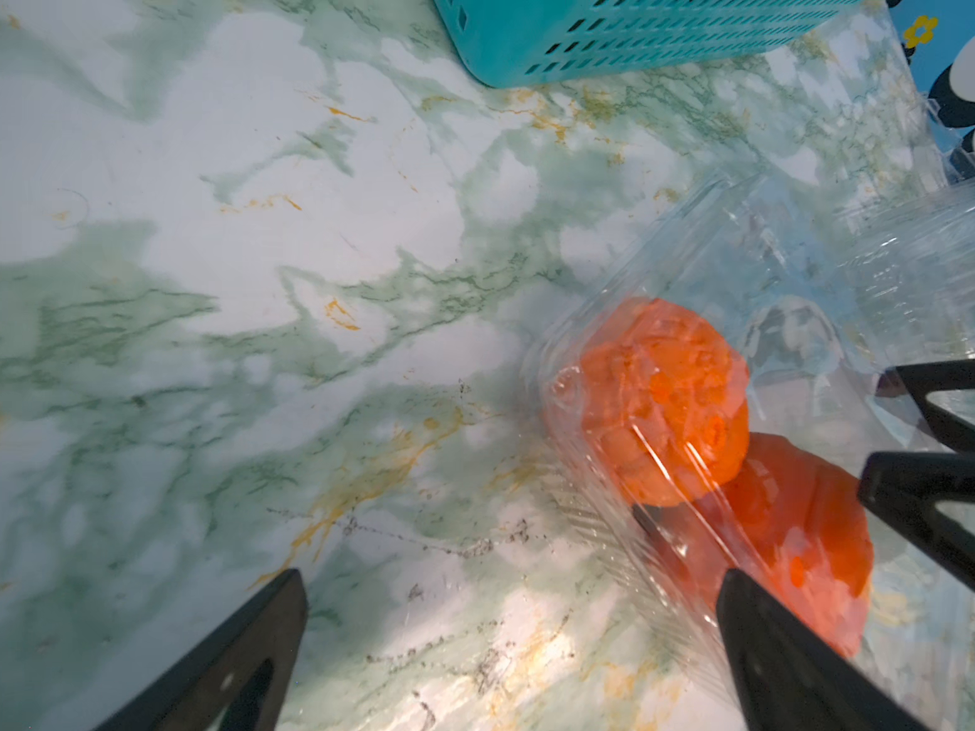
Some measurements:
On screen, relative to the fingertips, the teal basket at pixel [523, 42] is higher.
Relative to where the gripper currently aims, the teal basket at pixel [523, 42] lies 7 millimeters to the right and 114 millimeters up.
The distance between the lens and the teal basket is 161 millimeters.
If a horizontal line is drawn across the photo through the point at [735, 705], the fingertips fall above it.
